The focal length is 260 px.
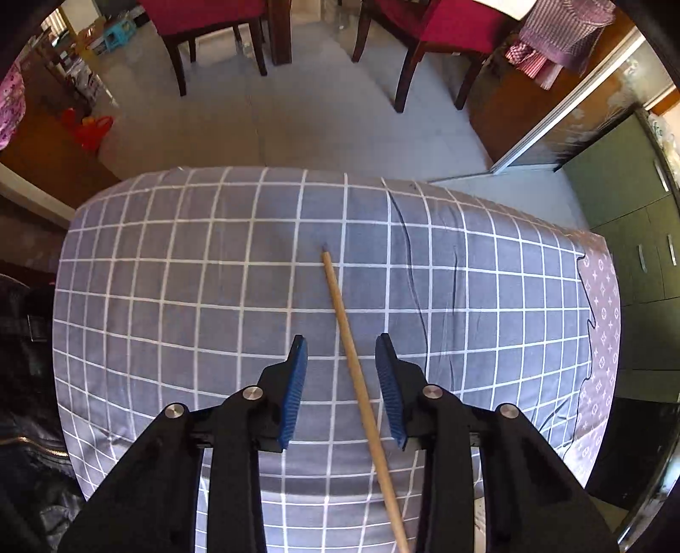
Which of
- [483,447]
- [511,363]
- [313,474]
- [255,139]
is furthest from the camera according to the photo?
[255,139]

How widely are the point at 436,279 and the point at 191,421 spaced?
148 millimetres

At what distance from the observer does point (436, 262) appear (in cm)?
15.7

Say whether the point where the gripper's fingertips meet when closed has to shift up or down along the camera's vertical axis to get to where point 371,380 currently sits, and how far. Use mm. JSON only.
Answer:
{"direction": "down", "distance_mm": 21}

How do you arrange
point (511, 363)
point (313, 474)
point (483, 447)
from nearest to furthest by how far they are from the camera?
point (483, 447)
point (313, 474)
point (511, 363)

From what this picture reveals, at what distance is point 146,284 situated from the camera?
13.9 centimetres

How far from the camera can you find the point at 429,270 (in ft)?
0.512

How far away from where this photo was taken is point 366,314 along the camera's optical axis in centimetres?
14.9

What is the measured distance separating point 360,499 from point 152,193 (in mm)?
258

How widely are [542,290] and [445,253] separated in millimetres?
97

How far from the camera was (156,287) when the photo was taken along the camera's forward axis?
0.139 m

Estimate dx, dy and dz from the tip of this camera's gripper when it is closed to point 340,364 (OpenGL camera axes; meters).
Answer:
(0.000, -0.011, -0.014)

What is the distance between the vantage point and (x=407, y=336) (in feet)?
0.487

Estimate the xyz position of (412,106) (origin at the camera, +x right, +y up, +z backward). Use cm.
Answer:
(36.5, 85.7, -104.3)

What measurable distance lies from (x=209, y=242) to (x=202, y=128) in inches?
46.27

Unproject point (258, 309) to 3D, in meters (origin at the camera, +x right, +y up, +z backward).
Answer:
(-0.045, -0.017, -0.144)

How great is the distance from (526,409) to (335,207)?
209 millimetres

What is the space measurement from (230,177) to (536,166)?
5.038ft

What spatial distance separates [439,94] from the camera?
1078 millimetres

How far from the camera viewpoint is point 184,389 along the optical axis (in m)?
0.131

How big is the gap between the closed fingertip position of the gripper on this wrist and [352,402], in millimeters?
36

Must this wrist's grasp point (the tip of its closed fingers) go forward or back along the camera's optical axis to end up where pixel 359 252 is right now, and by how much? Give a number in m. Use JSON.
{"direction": "forward", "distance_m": 0.025}

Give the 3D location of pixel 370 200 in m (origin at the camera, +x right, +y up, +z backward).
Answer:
(0.020, 0.050, -0.160)

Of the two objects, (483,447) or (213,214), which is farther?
(213,214)

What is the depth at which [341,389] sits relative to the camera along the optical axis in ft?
0.461

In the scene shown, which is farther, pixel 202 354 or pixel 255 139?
pixel 255 139

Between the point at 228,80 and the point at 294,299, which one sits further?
the point at 228,80
